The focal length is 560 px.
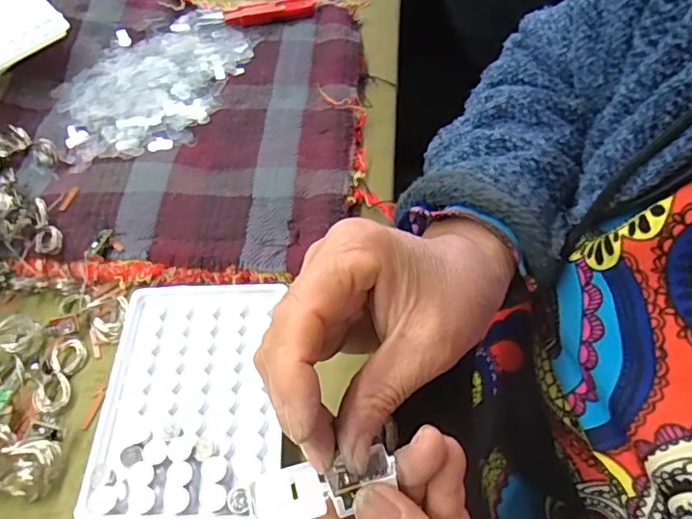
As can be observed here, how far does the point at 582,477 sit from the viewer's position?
0.303m

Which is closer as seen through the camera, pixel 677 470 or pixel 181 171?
pixel 677 470

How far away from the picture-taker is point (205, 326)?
1.030 feet

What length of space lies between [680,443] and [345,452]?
0.459 ft

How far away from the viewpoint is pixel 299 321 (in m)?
0.191

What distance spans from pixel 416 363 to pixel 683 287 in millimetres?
115

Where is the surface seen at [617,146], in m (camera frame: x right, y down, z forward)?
(0.119, -0.050, 0.255)

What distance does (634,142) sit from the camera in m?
0.243

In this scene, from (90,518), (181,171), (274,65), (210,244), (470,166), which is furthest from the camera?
(274,65)

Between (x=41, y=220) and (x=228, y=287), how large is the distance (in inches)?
5.58

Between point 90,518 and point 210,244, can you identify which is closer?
point 90,518

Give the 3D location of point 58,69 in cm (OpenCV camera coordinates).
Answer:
(-24.1, -15.9, 44.4)

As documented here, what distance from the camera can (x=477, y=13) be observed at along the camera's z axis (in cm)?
80.0

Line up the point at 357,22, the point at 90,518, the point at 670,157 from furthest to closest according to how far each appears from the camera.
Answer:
1. the point at 357,22
2. the point at 90,518
3. the point at 670,157

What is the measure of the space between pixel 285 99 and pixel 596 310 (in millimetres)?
279

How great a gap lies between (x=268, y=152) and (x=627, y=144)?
236mm

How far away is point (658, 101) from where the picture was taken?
227 mm

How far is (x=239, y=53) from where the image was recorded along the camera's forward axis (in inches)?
18.74

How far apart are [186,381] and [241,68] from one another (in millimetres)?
284

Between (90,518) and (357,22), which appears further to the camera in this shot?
(357,22)

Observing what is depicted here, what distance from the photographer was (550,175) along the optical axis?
29.3 centimetres

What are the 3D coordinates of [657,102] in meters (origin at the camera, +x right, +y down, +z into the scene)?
(0.122, -0.062, 0.227)

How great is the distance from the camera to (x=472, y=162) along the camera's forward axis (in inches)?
11.65
